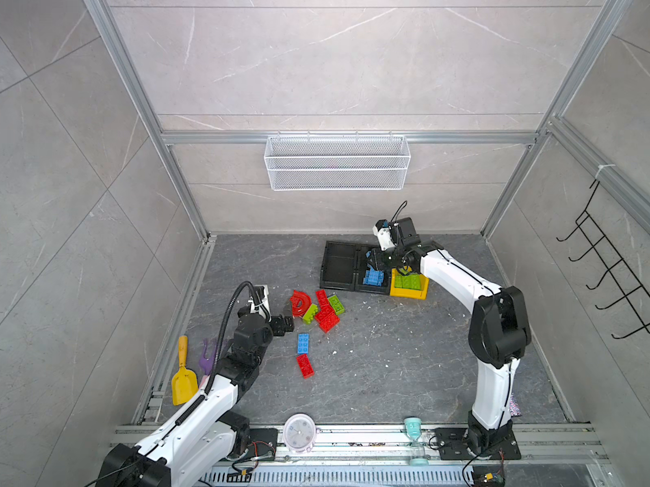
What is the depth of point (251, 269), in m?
1.119
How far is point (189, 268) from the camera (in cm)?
118.1
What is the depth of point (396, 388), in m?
0.845
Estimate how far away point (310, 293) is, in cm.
104.8
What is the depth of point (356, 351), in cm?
91.3
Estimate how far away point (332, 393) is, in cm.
83.5
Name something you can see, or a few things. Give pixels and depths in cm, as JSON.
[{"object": "blue lego", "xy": [304, 339], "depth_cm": 91.6}, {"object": "green lego", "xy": [339, 308], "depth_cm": 99.0}, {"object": "yellow toy shovel", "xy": [185, 379], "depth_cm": 83.6}, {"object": "green lego beside arch", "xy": [312, 311], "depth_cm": 97.0}, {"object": "red lego brick", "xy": [305, 366], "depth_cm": 86.8}]
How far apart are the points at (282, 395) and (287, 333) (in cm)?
18.6
